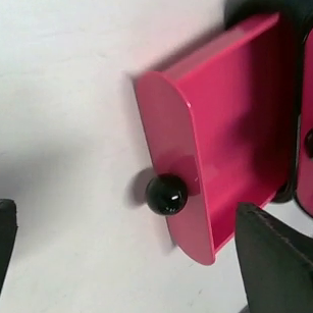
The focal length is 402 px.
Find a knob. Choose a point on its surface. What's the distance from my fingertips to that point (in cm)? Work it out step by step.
Where the fingertips would meet: at (123, 210), depth ≈ 14.9 cm
Knob: at (166, 194), depth ≈ 27.8 cm
Forward = object depth - fingertip depth = 27.8 - 14.9 = 12.9 cm
Right of the fingertips ≈ 2.5 cm
Down from the fingertips ≈ 0.3 cm
Total distance = √(forward² + right² + down²) = √(12.9² + 2.5² + 0.3²) = 13.1 cm
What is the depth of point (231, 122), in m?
0.35
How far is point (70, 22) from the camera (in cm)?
21.5
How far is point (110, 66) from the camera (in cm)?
24.5
